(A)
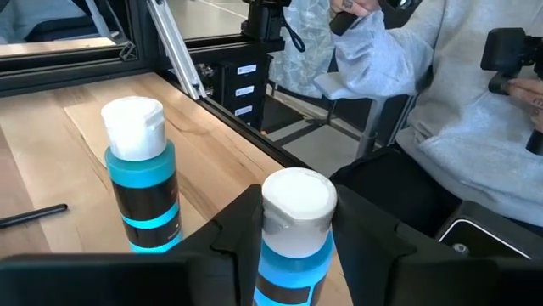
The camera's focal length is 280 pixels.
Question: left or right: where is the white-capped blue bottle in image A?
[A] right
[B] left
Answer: [B]

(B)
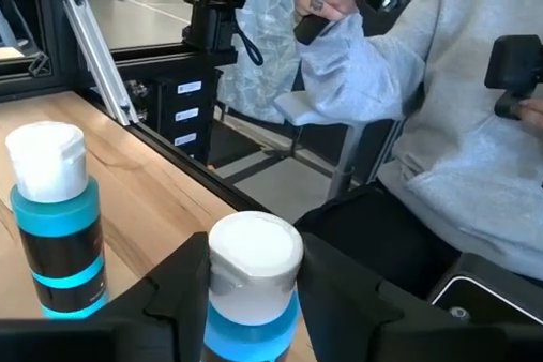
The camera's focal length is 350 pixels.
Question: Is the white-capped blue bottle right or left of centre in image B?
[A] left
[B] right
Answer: [A]

